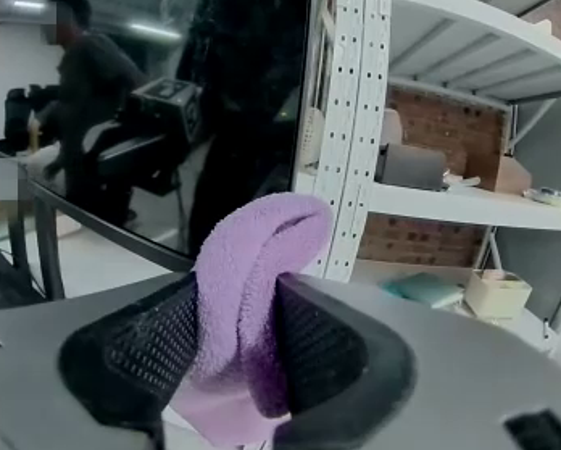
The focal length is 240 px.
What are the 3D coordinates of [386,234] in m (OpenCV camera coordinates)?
(0.531, 0.065, 1.248)

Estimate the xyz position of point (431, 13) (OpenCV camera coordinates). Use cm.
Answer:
(36.8, -43.1, 37.7)

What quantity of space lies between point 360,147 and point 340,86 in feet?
0.401

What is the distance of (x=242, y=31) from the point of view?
88 mm

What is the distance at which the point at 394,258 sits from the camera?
1290 mm

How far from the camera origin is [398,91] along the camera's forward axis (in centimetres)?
101.7

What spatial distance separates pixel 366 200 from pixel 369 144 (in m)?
0.110

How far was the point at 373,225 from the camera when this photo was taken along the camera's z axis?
1234mm

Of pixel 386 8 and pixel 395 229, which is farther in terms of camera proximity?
pixel 395 229

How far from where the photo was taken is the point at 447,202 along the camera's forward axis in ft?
1.581

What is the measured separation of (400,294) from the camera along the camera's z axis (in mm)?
904

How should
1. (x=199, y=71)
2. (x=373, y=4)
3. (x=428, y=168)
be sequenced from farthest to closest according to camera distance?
1. (x=428, y=168)
2. (x=373, y=4)
3. (x=199, y=71)

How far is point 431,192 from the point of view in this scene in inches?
18.77

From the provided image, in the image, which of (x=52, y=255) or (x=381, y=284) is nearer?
(x=52, y=255)

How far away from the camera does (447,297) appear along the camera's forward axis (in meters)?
0.783

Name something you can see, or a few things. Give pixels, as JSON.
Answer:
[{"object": "cloth", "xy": [245, 294]}]

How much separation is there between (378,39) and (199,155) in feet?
1.532

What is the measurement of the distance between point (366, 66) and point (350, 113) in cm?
9.8
